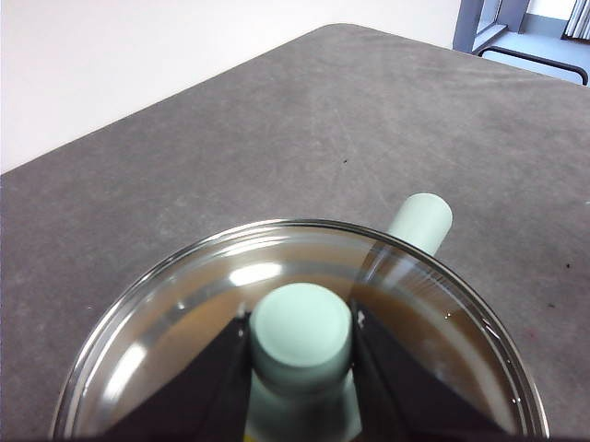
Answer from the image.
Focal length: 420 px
what depth is point column 242, row 211 at
[inches]
Roughly 17.0 in.

what depth is point column 576, row 294 at
[inches]
Roughly 13.9 in.

what depth is point column 71, row 79 at
[inches]
Roughly 19.5 in.

what depth is point column 105, row 51 at
[inches]
Roughly 20.1 in.

what depth is point column 406, row 22 at
[inches]
Roughly 41.3 in.

